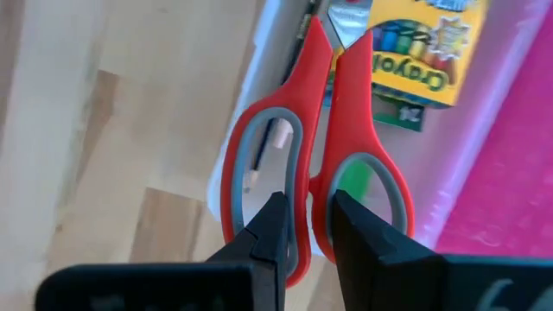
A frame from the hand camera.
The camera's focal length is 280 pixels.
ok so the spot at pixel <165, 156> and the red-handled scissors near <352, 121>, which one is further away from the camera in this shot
The spot at pixel <165, 156>
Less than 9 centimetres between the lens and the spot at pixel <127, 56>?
Nope
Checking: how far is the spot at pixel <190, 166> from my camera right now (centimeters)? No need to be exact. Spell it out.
Eighteen centimetres
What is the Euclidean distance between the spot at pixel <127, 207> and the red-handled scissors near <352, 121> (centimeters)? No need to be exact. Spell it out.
Sixteen centimetres
